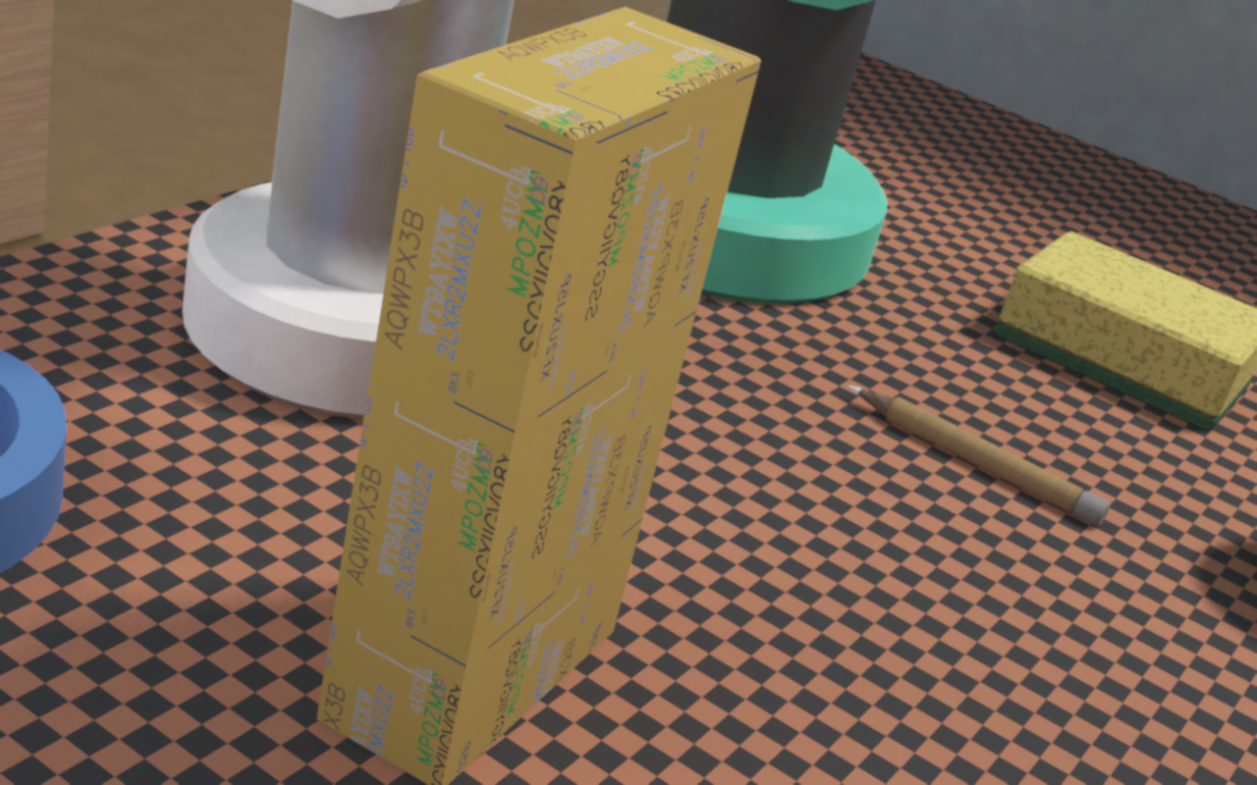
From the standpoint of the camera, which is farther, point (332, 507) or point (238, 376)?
point (238, 376)

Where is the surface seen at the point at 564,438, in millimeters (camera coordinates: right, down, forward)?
(-14, 10, 381)

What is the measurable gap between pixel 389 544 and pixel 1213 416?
39.8cm

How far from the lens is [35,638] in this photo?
42.3 cm

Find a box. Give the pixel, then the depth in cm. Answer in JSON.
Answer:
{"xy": [523, 373], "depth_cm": 34.9}

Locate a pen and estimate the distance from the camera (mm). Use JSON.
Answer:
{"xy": [989, 456], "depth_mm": 595}

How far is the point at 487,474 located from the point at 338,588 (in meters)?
0.06

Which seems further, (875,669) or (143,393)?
(143,393)

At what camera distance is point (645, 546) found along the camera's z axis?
51.5 cm

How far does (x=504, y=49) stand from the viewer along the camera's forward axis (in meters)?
0.36

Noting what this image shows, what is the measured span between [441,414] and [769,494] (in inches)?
8.37

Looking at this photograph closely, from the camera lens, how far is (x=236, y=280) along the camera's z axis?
1.748 feet

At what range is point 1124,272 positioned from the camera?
0.70m

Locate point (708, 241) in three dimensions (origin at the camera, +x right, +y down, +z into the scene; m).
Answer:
(0.019, -0.037, 0.411)

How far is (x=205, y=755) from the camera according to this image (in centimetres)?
40.0

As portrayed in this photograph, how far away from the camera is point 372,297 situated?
21.29 inches

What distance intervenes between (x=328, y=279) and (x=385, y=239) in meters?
0.02

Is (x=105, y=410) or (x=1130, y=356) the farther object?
(x=1130, y=356)

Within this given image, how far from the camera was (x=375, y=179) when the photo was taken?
52.4cm
